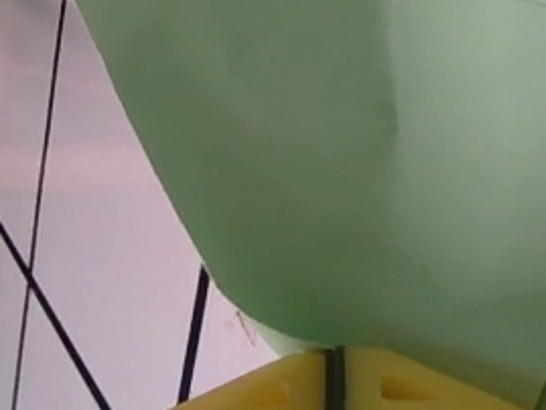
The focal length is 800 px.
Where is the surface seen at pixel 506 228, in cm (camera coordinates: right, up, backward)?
(2.6, -0.2, -8.7)

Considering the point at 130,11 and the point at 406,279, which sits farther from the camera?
the point at 130,11

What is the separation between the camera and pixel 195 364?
0.15 m

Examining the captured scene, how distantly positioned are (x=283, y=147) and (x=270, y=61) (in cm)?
1.2

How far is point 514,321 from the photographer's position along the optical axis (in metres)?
0.09

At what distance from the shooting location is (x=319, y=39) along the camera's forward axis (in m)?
0.10

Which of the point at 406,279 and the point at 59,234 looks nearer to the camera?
the point at 406,279

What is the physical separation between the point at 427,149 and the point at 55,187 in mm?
149

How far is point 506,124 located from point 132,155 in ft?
0.35

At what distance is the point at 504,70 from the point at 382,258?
1.21 inches

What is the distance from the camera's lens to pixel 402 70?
97 mm

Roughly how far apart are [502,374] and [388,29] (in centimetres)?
4.3

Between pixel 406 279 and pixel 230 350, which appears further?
pixel 230 350

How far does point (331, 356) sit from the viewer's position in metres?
0.09

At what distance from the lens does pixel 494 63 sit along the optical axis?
0.09 metres

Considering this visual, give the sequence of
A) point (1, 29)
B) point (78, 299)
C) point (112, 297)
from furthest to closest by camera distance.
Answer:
point (1, 29) → point (78, 299) → point (112, 297)

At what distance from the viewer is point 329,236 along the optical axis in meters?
0.11

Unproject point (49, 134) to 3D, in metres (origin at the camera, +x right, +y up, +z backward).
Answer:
(-0.062, 0.020, -0.228)

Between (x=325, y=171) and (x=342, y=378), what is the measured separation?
0.03m

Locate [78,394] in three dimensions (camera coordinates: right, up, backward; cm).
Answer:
(-4.8, -4.7, -21.0)

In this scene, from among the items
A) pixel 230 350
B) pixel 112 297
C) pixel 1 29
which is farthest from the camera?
pixel 1 29

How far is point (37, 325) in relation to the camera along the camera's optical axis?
24.0 centimetres

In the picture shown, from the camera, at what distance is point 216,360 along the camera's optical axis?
0.15 meters
